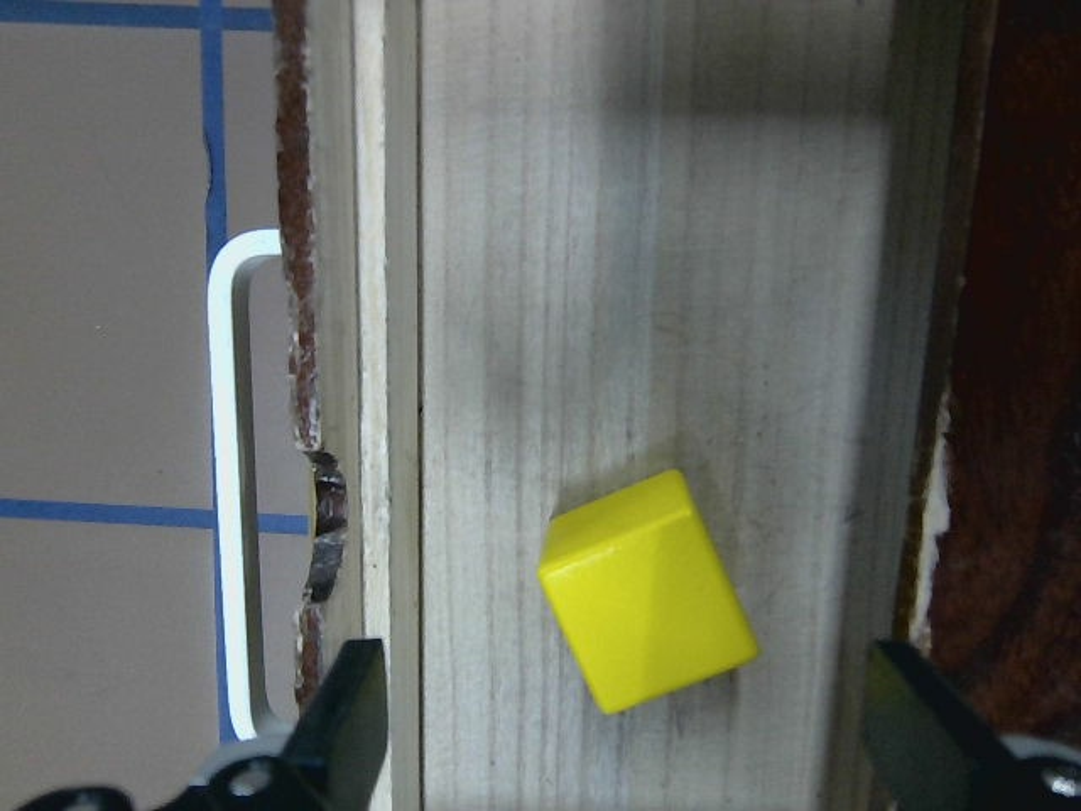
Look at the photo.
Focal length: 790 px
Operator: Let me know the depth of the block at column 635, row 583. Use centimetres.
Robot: approximately 21.0 centimetres
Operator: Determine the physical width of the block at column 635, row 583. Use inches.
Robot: approximately 1.8 inches
